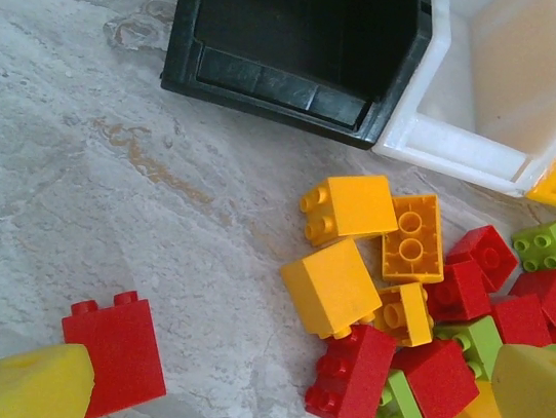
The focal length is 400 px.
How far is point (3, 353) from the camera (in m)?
0.16
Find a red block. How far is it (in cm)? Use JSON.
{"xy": [118, 336], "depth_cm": 15.8}
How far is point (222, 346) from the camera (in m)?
0.20
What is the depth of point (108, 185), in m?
0.20
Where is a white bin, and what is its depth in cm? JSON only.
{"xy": [489, 122], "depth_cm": 30.0}
